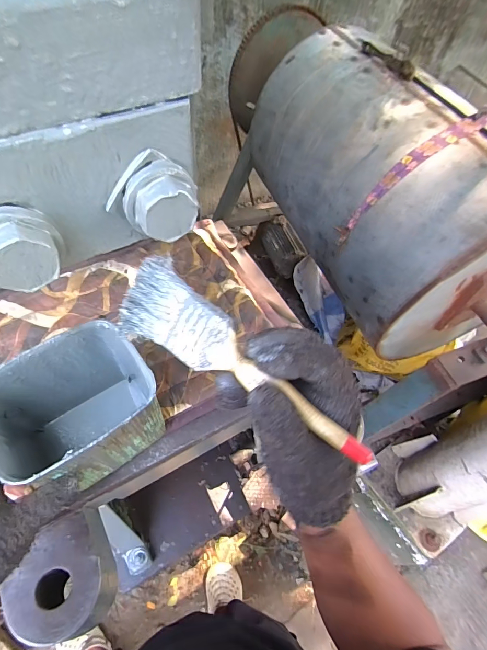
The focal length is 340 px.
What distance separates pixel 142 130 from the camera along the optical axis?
8.80 inches

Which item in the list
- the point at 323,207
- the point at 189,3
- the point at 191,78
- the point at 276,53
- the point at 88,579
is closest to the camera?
the point at 189,3

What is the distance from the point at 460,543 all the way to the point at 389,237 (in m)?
1.213

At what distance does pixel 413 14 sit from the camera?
70.21 inches

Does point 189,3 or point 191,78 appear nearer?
point 189,3

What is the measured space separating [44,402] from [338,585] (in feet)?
1.213

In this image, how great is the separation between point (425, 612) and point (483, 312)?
25.80 inches

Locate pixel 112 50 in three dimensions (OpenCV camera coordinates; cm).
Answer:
(-6.7, -13.7, 19.0)

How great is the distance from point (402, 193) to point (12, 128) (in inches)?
27.12

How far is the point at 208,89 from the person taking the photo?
164.4cm

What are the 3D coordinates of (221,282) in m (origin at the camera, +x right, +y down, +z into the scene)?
(-0.040, -0.070, 0.613)

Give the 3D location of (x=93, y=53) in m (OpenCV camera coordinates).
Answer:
(-0.075, -0.133, 0.186)

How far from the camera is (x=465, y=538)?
3.982 ft

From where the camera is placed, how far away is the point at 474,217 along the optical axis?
624 mm

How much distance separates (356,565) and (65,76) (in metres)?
0.374

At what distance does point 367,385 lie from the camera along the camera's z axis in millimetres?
1338

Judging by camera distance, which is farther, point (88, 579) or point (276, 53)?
point (276, 53)

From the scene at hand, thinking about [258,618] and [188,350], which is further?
[258,618]

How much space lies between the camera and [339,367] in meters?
0.212

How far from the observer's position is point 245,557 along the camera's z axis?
3.706 feet

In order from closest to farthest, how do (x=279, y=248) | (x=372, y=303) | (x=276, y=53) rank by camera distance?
(x=372, y=303)
(x=276, y=53)
(x=279, y=248)

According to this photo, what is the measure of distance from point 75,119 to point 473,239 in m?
0.640

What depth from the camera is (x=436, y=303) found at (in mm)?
724
